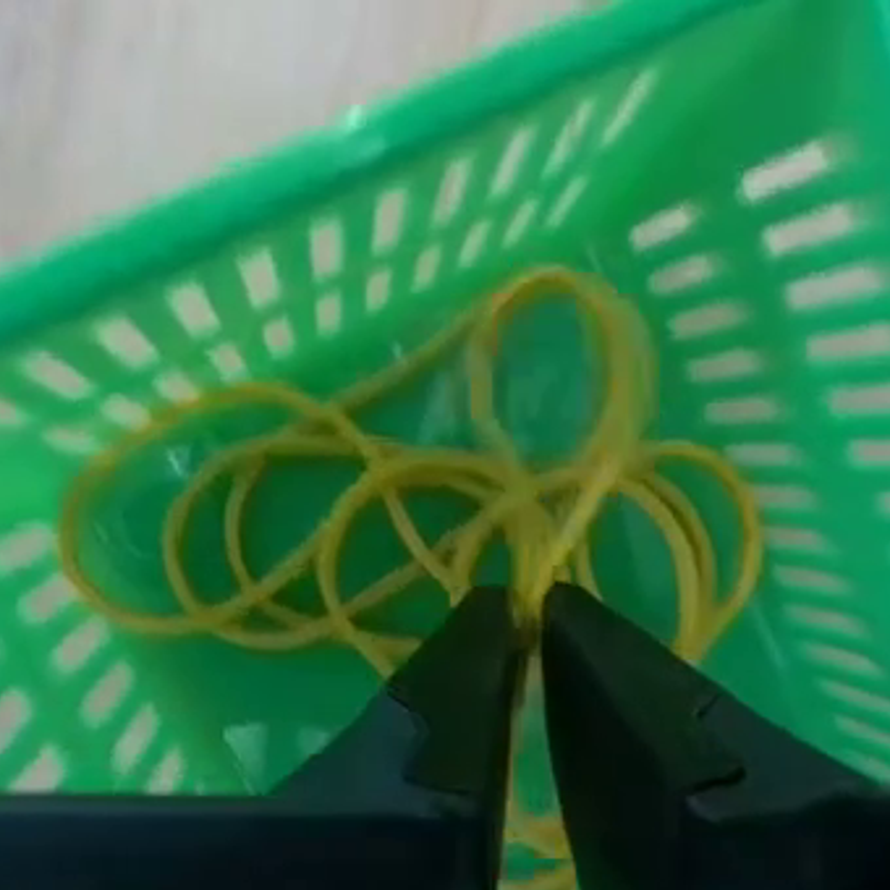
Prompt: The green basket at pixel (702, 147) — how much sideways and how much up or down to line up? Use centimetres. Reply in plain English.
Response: Needs 1.9 cm right and 5.8 cm up to point at the green basket.

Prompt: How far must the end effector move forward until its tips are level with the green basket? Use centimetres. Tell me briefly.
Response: About 1.1 cm.

